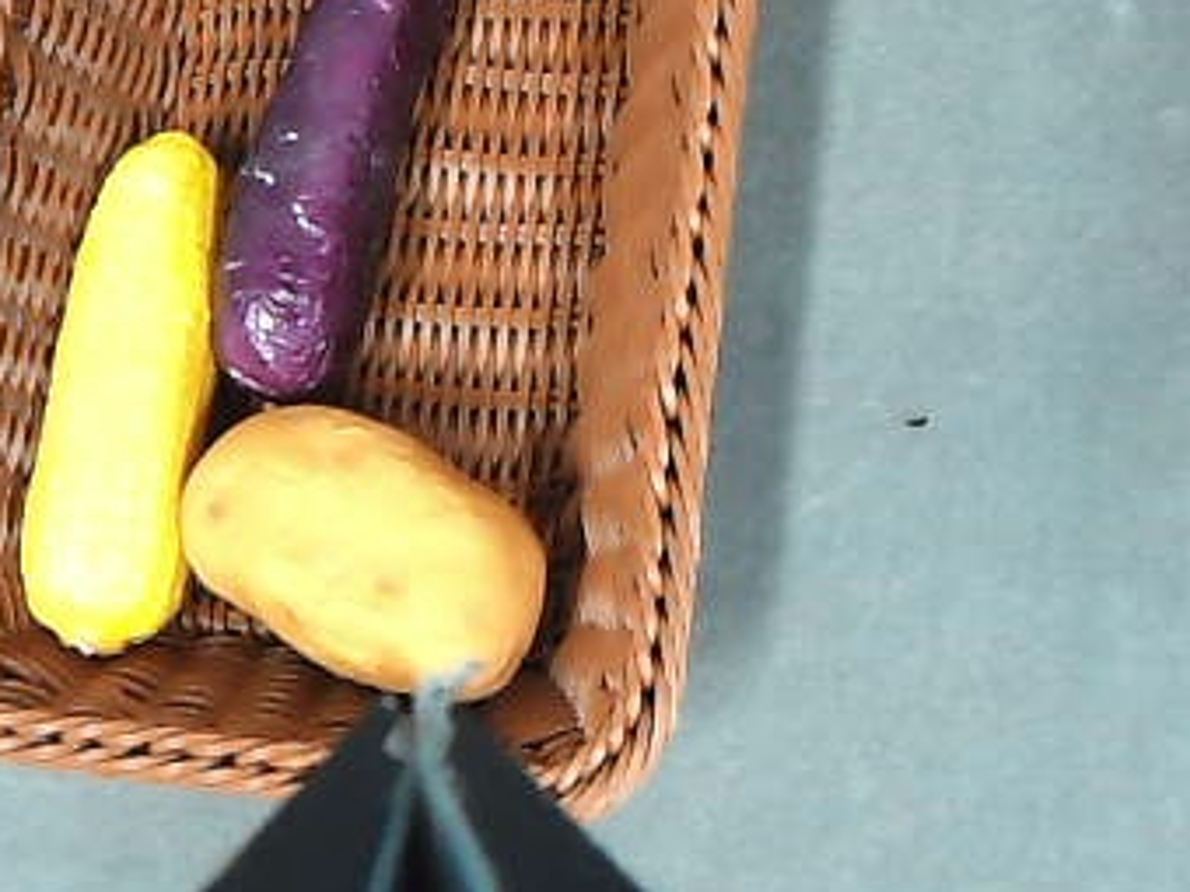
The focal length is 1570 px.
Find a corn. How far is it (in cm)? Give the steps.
Location: (134, 362)
Edge pixels: (90, 653), (163, 133)
Size in pixels = sqrt((163 - 90)^2 + (653 - 133)^2) = 525 px
Actual size: about 13.1 cm
Depth = focal length * actual size / size in pixels = 1570 * 13.1 / 525 = 39.2 cm
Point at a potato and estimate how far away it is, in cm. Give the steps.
Location: (327, 519)
Edge pixels: (214, 445), (521, 659)
Size in pixels = sqrt((521 - 214)^2 + (659 - 445)^2) = 374 px
Actual size: about 8.6 cm
Depth = focal length * actual size / size in pixels = 1570 * 8.6 / 374 = 36.1 cm
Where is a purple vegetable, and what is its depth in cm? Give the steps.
Location: (313, 190)
Edge pixels: (288, 72), (412, 108)
Size in pixels = sqrt((412 - 288)^2 + (108 - 72)^2) = 129 px
Actual size: about 3.3 cm
Depth = focal length * actual size / size in pixels = 1570 * 3.3 / 129 = 40.2 cm
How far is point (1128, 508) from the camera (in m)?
0.390
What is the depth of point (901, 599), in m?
0.395
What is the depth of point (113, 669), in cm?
38.5
